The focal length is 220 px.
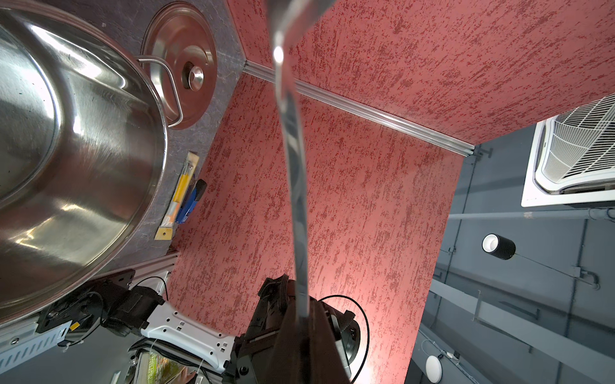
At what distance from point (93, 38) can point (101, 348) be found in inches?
28.49

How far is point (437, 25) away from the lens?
465mm

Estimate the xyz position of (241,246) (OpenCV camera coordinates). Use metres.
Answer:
(-0.239, 0.197, 0.813)

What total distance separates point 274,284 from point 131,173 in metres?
0.271

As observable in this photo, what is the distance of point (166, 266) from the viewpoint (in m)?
0.754

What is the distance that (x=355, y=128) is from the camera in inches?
34.11

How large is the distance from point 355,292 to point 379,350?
210 mm

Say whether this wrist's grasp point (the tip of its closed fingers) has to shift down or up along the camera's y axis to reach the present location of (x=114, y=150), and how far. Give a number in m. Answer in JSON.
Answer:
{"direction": "up", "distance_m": 0.107}

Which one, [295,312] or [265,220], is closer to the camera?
[295,312]

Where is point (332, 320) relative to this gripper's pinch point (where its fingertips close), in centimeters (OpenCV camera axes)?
(2.8, 7.5, 12.7)

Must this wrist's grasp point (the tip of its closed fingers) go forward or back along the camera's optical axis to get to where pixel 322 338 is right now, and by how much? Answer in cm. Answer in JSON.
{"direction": "back", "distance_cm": 2.4}

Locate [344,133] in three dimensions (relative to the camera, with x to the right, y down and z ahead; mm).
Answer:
(158, -214, 864)

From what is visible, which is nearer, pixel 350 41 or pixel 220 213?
pixel 350 41

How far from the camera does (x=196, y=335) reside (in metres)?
0.454

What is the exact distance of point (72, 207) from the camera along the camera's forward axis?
32.4cm

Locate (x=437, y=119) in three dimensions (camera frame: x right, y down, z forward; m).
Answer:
(0.468, -0.236, 0.767)

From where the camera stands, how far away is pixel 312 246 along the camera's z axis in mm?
817

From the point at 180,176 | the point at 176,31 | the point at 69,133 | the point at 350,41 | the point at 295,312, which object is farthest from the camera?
the point at 180,176

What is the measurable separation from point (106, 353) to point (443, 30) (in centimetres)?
113.5

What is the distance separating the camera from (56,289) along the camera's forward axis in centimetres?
24.1

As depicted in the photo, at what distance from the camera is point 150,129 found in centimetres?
30.5

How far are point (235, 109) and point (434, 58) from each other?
0.685 metres

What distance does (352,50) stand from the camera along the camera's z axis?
61.4cm

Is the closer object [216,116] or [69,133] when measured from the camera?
[69,133]

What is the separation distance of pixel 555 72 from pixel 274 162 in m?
0.773

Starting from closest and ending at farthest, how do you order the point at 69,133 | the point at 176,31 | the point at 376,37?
the point at 69,133
the point at 176,31
the point at 376,37

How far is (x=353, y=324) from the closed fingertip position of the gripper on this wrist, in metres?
0.231
